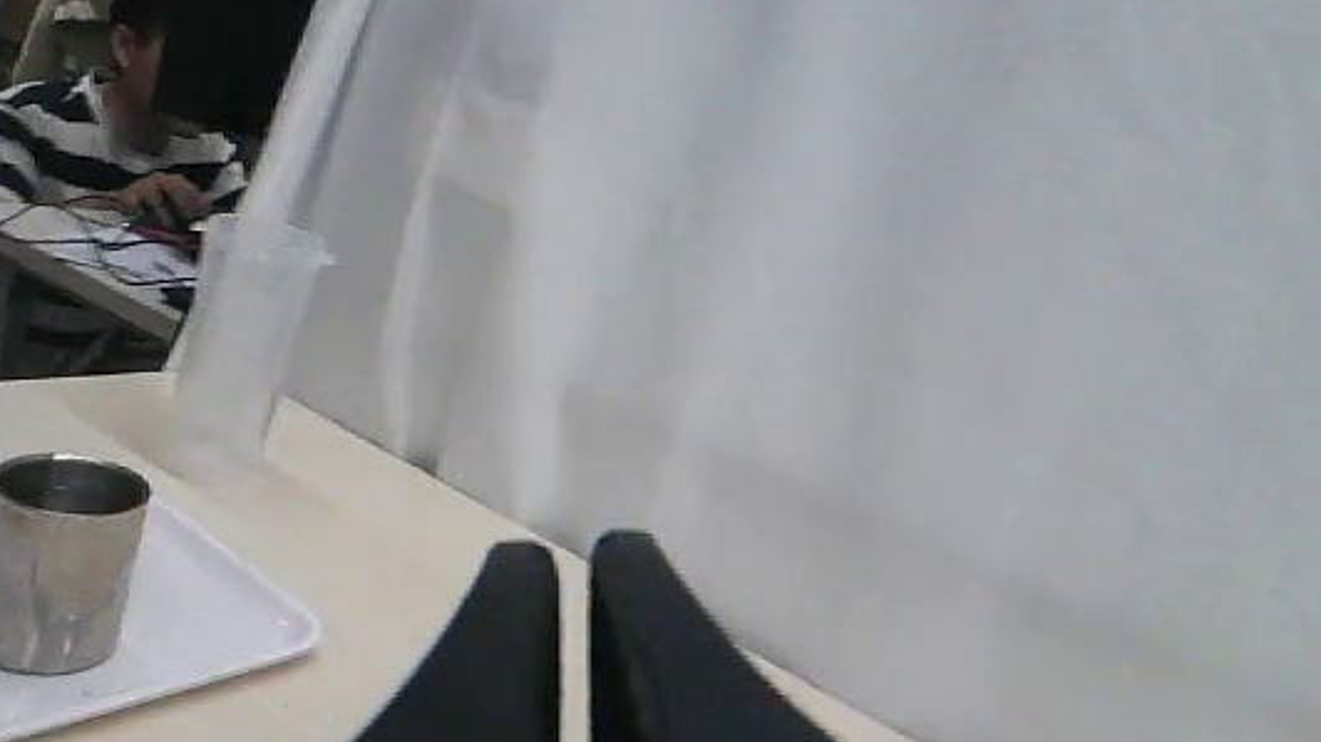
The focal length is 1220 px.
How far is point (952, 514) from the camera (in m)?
0.726
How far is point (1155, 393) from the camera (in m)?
0.663
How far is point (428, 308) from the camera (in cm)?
95.7
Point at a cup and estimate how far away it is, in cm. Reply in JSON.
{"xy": [65, 514], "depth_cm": 54.6}
